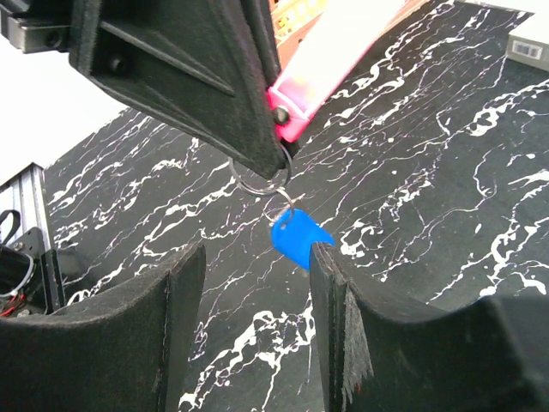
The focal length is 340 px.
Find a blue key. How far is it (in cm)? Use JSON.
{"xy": [294, 235], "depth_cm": 15.6}
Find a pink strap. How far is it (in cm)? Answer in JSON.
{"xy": [349, 25], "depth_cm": 11.3}
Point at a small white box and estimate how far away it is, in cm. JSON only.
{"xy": [528, 39], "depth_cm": 36.5}
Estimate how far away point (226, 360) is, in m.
0.32
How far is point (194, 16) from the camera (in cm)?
11.1
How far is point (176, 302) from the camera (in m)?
0.10
